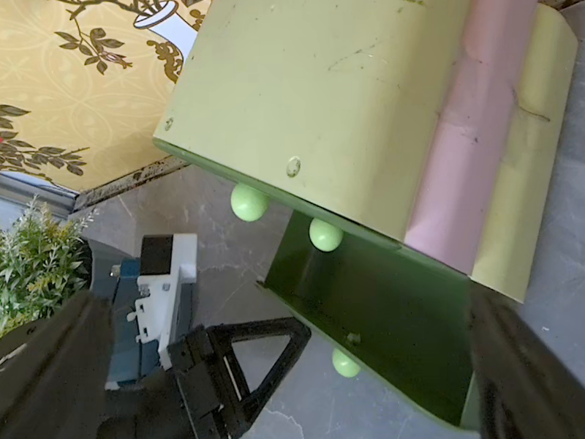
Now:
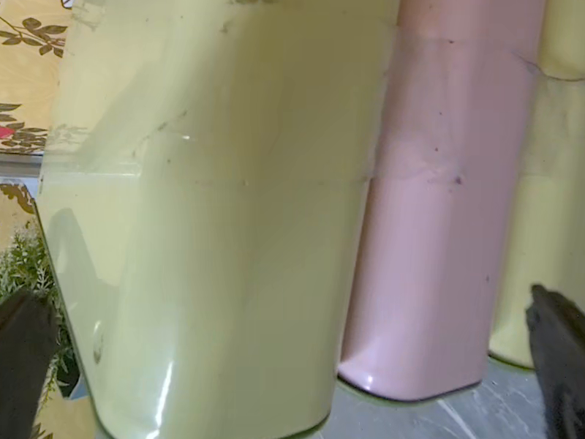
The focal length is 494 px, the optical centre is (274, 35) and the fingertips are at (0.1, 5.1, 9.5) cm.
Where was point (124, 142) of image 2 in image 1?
[314, 66]
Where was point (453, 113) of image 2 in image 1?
[478, 100]
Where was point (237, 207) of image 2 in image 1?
[394, 97]
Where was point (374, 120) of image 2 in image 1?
[445, 85]
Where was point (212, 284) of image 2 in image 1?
[377, 132]
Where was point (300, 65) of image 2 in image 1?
[427, 39]
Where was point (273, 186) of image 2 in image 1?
[408, 94]
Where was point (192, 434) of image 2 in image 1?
[357, 206]
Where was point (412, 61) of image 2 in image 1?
[462, 65]
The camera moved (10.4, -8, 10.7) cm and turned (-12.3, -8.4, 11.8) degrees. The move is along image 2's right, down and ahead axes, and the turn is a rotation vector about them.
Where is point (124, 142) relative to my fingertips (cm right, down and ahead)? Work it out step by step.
Same point in image 1: (314, 66)
Lens distortion: small
Without the rotation = (314, 66) rotated by (12.3, 8.4, -11.8) degrees = (384, -58)
Parallax in x = 384 - 124 = 260 px
Pixels from centre = 384 - 274 = 110 px
Depth = (focal length * move right - pixels from centre * move ahead) / parallax = (494 * 10.4 - 110 * 10.7) / 260 = (5137.6 - 1177) / 260 = 3960.6 / 260 = 15.2 cm
Right of the camera ~ -4.6 cm
Down from the camera ~ 3.1 cm
From the fingertips = (right, down, depth) - fingertips = (-4.6, 3.1, 15.2) - (0.1, 5.1, 9.5) = (-4.7, -2.0, 5.7) cm
Between the fingers? no
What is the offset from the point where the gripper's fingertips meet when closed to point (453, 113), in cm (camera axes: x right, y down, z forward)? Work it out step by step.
Same point in image 1: (478, 100)
Lens distortion: small
Without the rotation = (478, 100) rotated by (12.3, 8.4, -11.8) degrees = (568, -60)
Parallax in y = -60 - 113 = -173 px
Pixels from centre = -60 - 35 = -95 px
Depth = (focal length * move down - pixels from centre * move ahead) / parallax = (494 * (-8) - (-95) * 10.7) / (-173) = (-3952 - (-1016.5)) / (-173) = -2935.5 / (-173) = 17.0 cm
Right of the camera ~ 6.1 cm
Down from the camera ~ 2.5 cm
From the fingertips = (right, down, depth) - fingertips = (6.1, 2.5, 17.0) - (0.1, 5.1, 9.5) = (6.0, -2.6, 7.5) cm
Between the fingers? no
